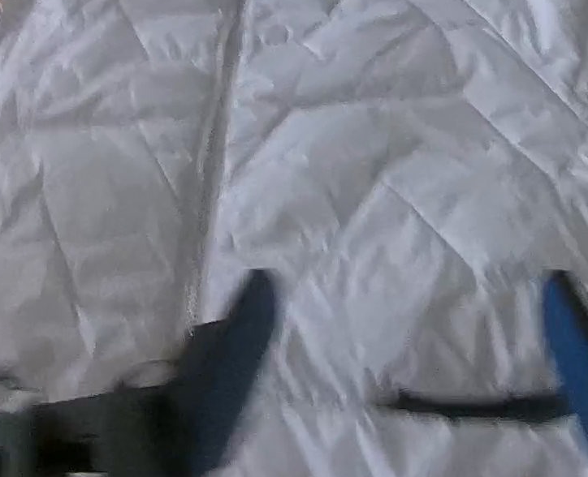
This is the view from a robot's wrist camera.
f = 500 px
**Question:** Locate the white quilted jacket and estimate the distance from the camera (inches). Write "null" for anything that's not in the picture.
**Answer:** (413, 69), 11.4 in

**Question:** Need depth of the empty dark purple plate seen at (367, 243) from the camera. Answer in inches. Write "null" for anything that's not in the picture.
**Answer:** null

